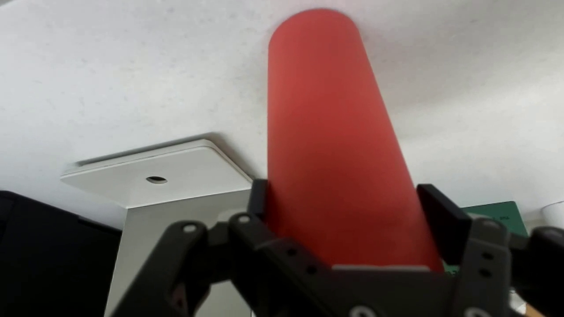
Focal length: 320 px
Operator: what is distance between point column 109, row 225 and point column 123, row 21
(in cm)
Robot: 45 cm
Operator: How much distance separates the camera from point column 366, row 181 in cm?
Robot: 14 cm
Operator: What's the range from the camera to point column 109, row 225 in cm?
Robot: 55 cm
